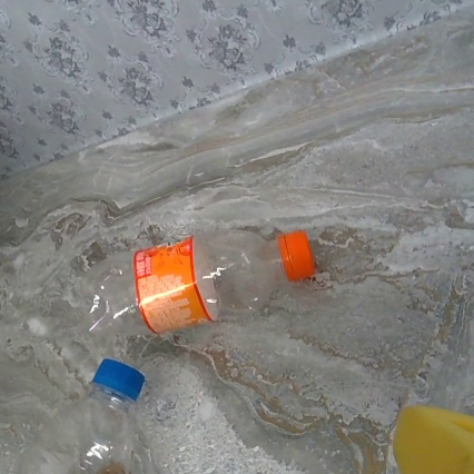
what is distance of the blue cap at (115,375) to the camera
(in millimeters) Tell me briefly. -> 262 millimetres from the camera.
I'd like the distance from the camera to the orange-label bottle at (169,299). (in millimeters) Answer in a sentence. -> Its depth is about 273 millimetres.
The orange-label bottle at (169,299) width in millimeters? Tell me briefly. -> About 40 millimetres.
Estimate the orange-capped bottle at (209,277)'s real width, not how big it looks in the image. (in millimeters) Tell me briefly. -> Somewhere near 57 millimetres.
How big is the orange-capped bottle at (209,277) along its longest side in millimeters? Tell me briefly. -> Looks like 146 millimetres.
